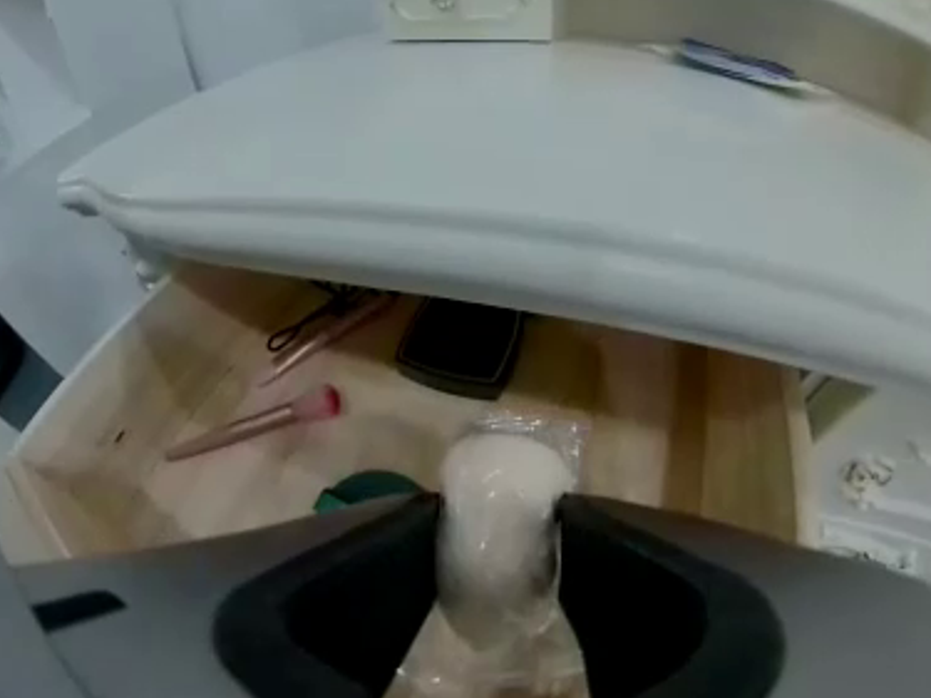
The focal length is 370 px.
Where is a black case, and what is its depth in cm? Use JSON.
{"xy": [463, 344], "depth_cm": 22.0}
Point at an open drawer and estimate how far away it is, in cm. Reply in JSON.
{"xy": [691, 411], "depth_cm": 19.6}
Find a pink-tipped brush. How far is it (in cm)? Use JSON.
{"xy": [254, 423], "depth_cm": 18.9}
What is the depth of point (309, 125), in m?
0.158
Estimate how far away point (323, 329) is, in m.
0.235
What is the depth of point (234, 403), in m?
0.206
